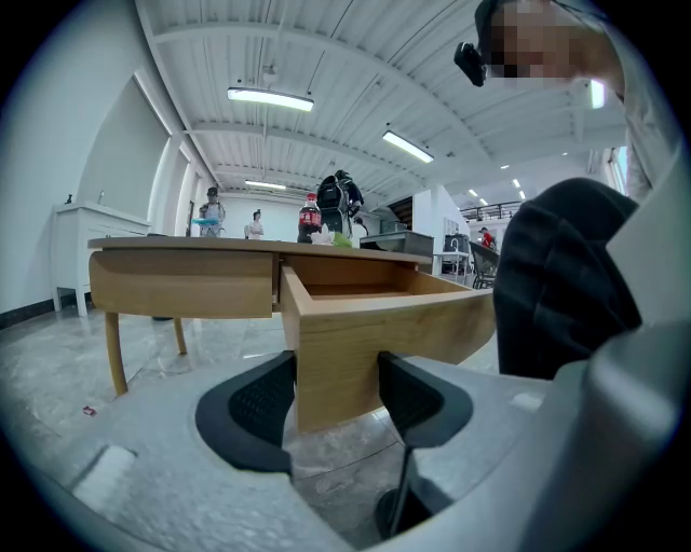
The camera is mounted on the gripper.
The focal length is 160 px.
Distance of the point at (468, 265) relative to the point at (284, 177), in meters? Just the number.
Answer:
5.27
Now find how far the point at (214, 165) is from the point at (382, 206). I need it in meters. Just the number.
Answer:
5.36
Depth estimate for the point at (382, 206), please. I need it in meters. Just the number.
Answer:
5.49
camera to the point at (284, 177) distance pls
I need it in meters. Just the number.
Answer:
4.06
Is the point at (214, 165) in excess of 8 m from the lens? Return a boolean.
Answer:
False
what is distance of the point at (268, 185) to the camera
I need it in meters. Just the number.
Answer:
4.12
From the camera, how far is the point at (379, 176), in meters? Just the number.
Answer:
4.09
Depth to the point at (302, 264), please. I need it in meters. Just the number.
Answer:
0.38
